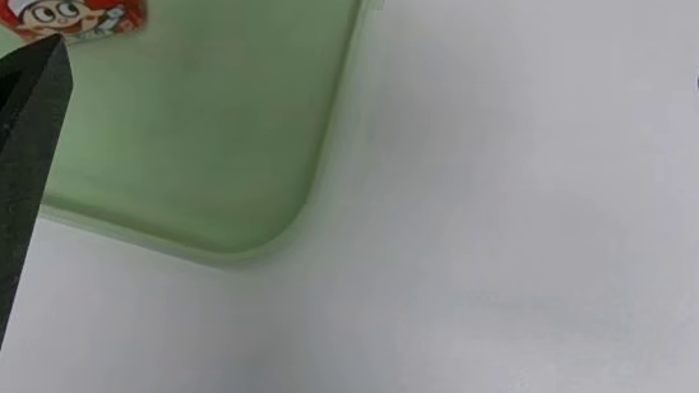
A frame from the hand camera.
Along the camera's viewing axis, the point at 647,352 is 30 cm out.
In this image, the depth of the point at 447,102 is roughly 32 cm.
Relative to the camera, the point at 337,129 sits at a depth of 32 cm.
